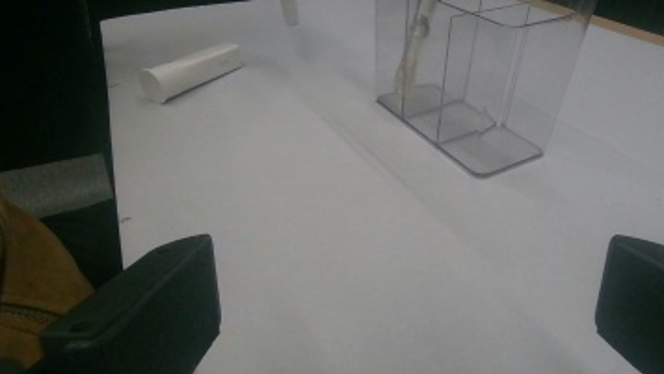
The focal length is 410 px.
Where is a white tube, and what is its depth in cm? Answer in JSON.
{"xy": [172, 79], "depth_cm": 31.6}
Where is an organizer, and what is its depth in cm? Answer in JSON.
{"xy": [477, 56], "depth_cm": 20.7}
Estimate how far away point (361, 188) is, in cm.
23.8
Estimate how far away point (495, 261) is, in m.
0.196
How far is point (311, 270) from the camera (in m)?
0.192
